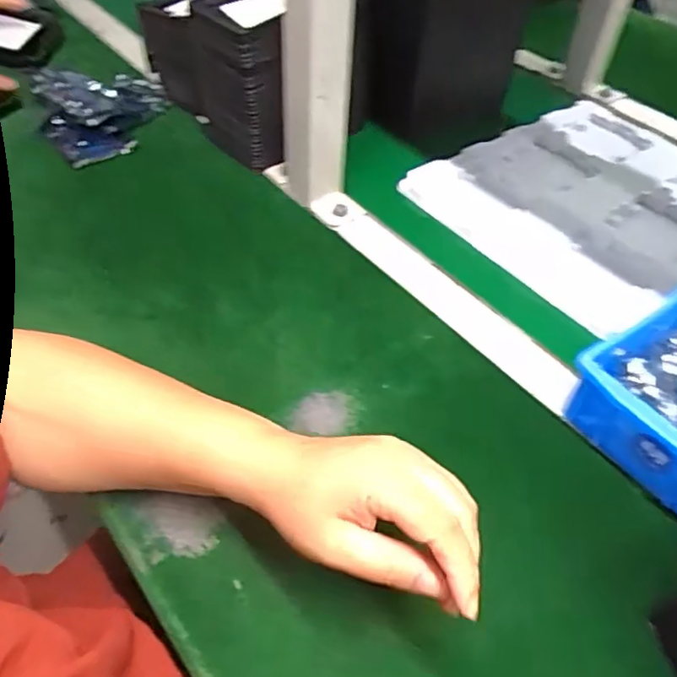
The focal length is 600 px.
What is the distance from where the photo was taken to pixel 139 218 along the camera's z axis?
602 mm

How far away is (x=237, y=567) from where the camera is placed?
357 millimetres

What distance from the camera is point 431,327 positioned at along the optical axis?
499 millimetres

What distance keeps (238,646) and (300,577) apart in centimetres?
5.0

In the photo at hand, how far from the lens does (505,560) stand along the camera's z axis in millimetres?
379

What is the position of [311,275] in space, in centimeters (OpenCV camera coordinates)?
(-2.4, -5.6, 53.2)

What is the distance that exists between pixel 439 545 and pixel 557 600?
0.157m

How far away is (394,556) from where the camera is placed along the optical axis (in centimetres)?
27.1

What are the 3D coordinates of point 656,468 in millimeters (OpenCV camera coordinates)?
(207, 84, 390)

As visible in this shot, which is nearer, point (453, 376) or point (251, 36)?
point (453, 376)

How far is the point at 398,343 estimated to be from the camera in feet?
1.586

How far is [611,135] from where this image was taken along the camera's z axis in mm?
720

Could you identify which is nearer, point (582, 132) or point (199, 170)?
point (199, 170)

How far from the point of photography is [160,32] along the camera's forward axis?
2.246 feet

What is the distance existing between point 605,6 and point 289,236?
1.704 feet

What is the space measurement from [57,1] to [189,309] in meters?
0.675

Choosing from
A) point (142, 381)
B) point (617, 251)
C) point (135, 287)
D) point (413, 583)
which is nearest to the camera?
point (413, 583)

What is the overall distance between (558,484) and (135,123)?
57.5 cm

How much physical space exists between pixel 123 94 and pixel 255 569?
59.7 centimetres

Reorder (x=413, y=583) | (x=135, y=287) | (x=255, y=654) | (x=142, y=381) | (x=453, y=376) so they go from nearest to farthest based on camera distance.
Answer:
(x=413, y=583) < (x=255, y=654) < (x=142, y=381) < (x=453, y=376) < (x=135, y=287)

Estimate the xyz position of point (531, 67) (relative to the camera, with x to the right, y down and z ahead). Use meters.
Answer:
(0.272, -0.383, 0.846)

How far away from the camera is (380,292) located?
516 millimetres

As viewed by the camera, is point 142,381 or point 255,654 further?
point 142,381
